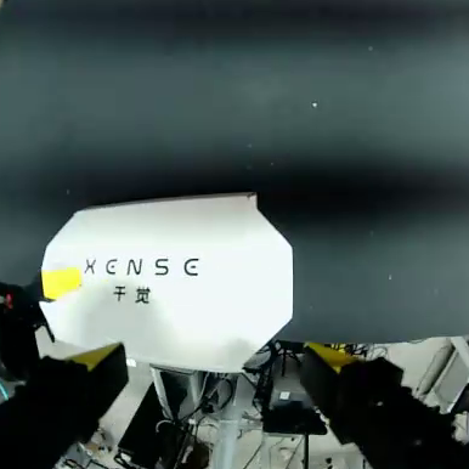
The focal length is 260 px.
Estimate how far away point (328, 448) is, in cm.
146.6
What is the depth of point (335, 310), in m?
0.27
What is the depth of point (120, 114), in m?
0.25
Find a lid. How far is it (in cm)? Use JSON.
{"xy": [170, 281], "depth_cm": 21.5}
